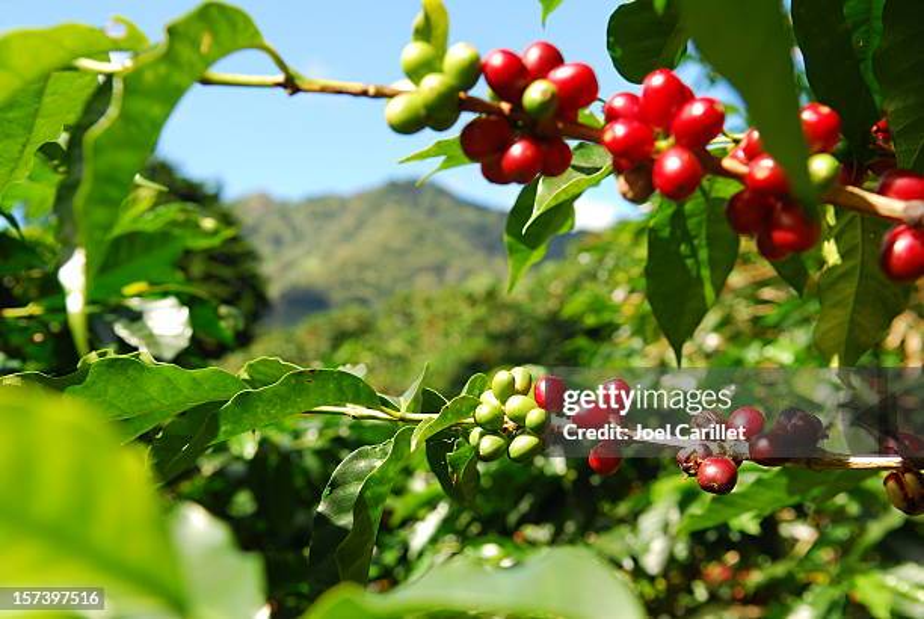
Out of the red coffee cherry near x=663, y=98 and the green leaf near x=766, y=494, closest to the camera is the red coffee cherry.
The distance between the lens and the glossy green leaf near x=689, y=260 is forty-six centimetres.
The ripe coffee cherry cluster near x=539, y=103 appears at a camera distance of thirty-two centimetres.
